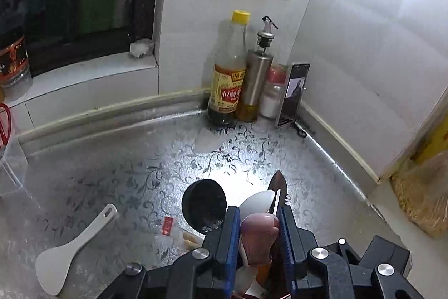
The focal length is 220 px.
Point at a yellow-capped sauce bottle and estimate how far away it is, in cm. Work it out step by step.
Position in the image: (228, 68)
Edge pixels: (214, 65), (245, 70)
Apparent size = sqrt((245 - 214)**2 + (70 - 65)**2) = 31 px
Physical size ~ 6.1 cm
Depth = focal length * physical size / apparent size = 220 * 6.1 / 31 = 43.3 cm
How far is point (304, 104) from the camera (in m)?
0.56
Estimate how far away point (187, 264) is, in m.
0.07
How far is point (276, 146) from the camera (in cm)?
50.0
